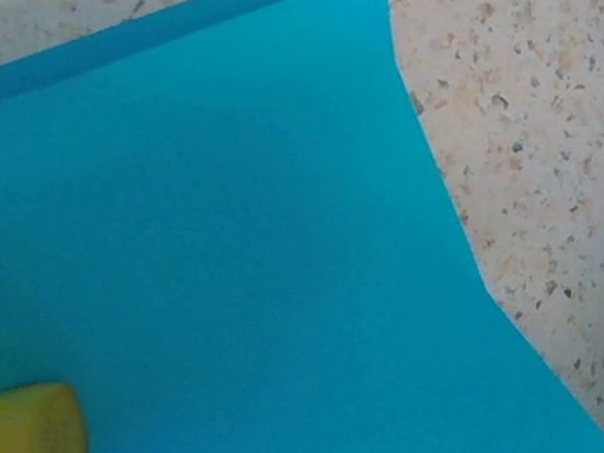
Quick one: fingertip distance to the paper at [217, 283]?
1.3 inches.
